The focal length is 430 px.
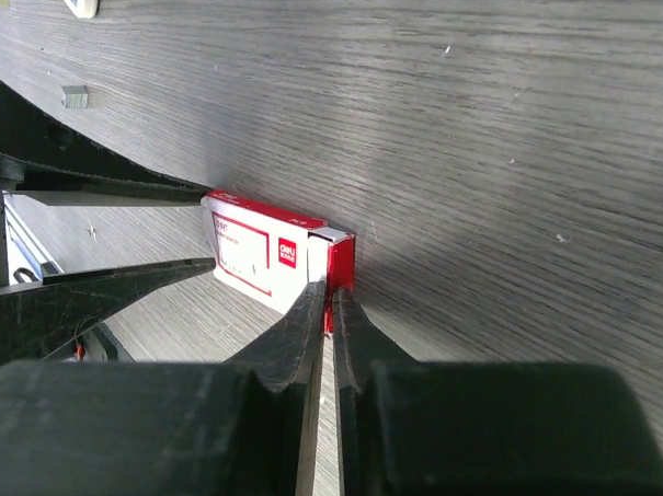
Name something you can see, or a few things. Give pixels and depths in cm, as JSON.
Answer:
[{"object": "staples", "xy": [75, 93], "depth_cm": 28.0}]

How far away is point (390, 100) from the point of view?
120 millimetres

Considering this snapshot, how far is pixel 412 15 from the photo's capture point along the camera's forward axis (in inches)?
4.30

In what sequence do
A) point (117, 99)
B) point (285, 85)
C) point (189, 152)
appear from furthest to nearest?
point (117, 99) → point (189, 152) → point (285, 85)

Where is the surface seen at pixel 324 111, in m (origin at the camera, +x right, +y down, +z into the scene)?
(-0.002, -0.045, 0.139)

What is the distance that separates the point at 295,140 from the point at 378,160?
1.49 inches

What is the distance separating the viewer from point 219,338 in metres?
0.24

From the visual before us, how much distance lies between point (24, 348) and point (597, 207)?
0.14m

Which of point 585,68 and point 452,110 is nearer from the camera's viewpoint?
point 585,68

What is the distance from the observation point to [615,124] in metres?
0.09

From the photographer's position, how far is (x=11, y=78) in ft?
1.37

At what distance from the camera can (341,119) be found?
5.31 inches

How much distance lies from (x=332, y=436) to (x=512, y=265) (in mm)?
117

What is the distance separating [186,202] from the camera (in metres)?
0.18

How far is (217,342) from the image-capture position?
24.0 centimetres

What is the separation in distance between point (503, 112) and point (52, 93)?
0.37m

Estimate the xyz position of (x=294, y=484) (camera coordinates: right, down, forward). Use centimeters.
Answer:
(-0.7, 4.4, 7.9)

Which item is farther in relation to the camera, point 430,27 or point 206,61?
point 206,61
